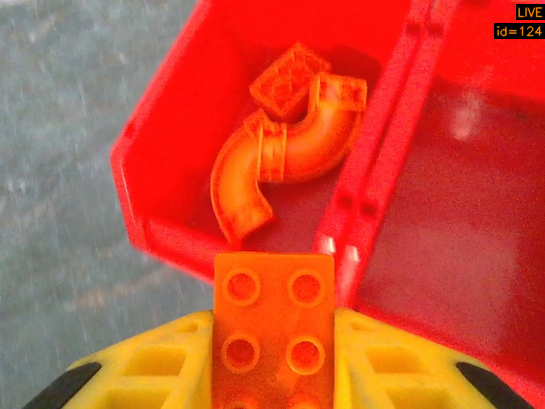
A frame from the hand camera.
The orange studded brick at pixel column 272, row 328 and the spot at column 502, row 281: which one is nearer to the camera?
orange studded brick at pixel column 272, row 328

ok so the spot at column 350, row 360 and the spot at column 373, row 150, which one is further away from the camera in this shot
spot at column 373, row 150

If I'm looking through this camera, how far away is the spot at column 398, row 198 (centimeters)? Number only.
20.4

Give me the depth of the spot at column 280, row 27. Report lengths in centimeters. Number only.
21.9

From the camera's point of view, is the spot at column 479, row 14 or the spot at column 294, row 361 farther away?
spot at column 479, row 14

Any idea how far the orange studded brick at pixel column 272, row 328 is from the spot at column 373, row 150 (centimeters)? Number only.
8.6

